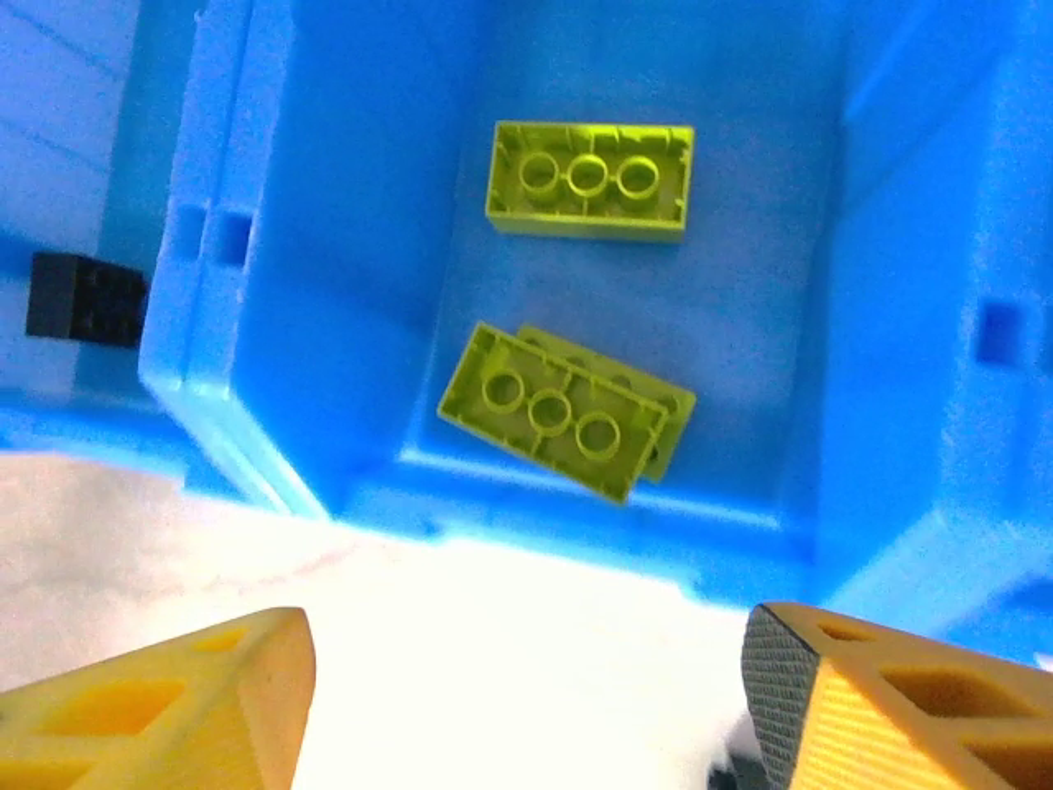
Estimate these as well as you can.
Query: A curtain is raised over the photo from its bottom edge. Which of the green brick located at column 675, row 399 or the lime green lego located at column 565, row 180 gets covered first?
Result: The green brick.
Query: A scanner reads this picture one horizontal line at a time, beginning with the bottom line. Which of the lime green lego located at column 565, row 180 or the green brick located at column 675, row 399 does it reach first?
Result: The green brick.
